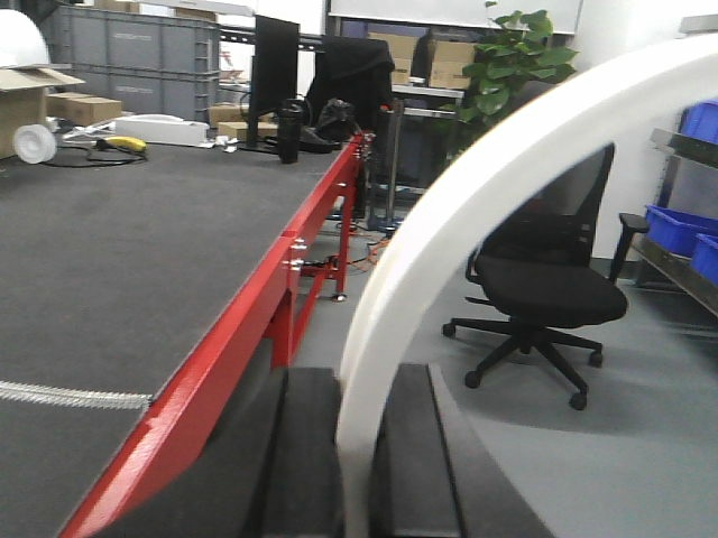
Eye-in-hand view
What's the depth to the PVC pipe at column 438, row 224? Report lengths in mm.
79
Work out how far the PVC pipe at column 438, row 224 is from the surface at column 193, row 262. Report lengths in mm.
974
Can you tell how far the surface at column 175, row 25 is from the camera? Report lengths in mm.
2248
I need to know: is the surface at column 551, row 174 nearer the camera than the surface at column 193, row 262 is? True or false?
true
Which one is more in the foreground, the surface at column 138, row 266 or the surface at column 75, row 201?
surface at column 138, row 266
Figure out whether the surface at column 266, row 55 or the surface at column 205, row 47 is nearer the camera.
surface at column 266, row 55
